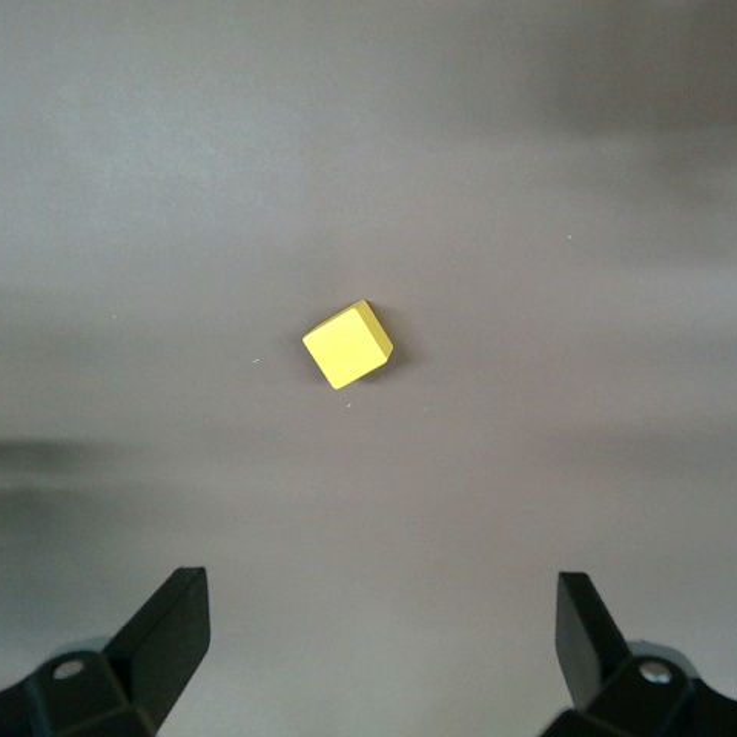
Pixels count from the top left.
How far in front of the end effector tip, along its axis, is the yellow block (metres)? Just the number.
0.298
For the next grasp on the yellow block, shift left or shift right?
left
How far above or below the gripper's pointing line does the yellow block sit in the in-hand camera (metres)?
0.046 up
